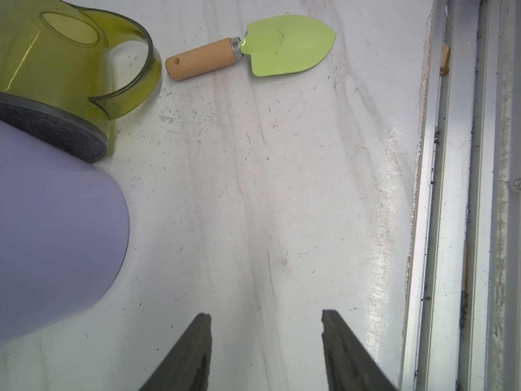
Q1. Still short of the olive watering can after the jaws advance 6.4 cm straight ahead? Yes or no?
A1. Yes

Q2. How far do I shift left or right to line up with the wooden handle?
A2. 4.8 cm left

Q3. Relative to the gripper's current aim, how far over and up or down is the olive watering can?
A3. 19.1 cm left, 9.8 cm up

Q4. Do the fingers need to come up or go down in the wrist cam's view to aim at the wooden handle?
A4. Up

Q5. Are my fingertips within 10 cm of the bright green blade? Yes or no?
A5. No

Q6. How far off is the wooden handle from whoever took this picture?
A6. 23.2 cm

